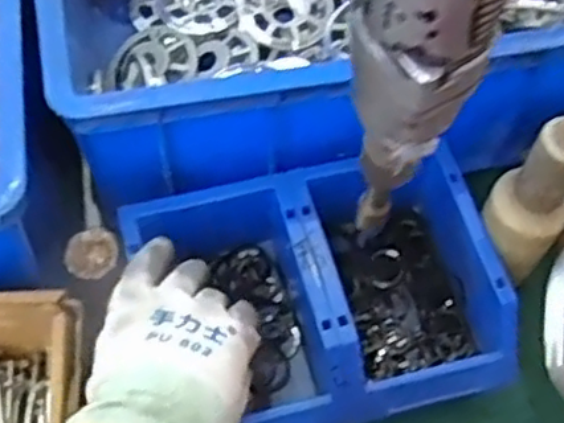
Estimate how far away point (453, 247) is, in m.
0.49
